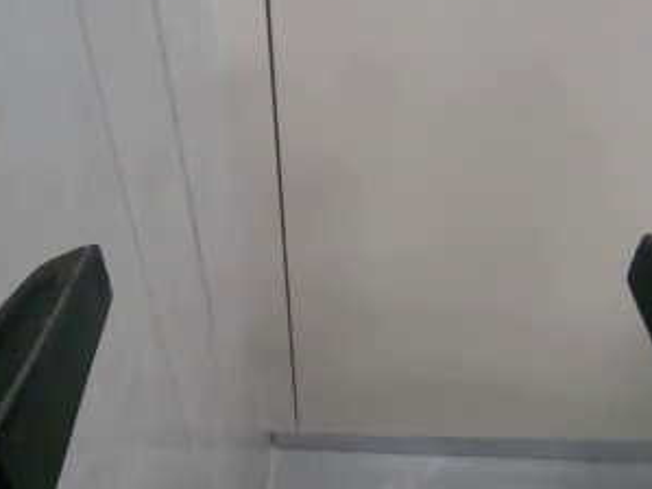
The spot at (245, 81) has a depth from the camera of 44.6 cm.
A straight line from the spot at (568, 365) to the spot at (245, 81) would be 35.3 cm long.
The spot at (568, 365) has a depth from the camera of 59.2 cm.
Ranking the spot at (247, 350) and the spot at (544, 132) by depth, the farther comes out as the spot at (247, 350).
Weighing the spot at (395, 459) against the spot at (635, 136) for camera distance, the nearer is the spot at (635, 136).
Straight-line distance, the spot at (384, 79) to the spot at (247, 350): 25.1 cm.
